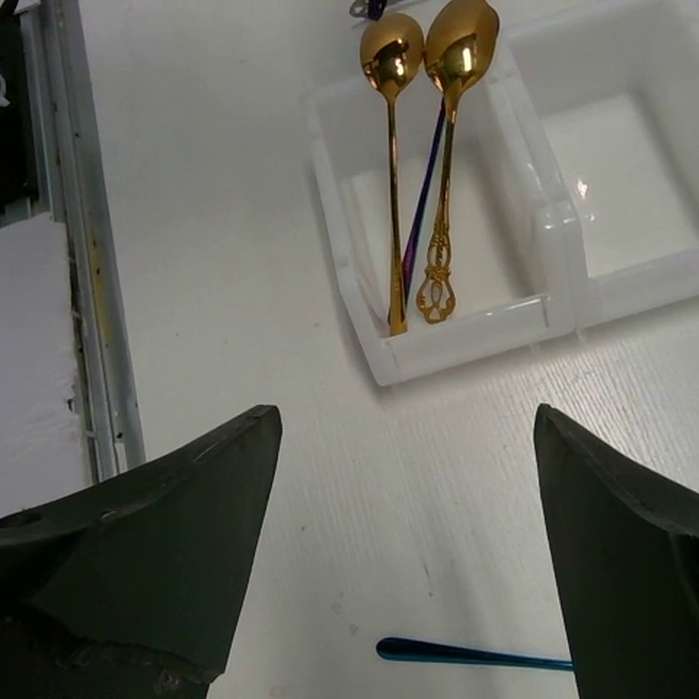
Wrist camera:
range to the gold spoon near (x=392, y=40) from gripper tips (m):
0.28
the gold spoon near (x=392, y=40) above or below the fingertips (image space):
above
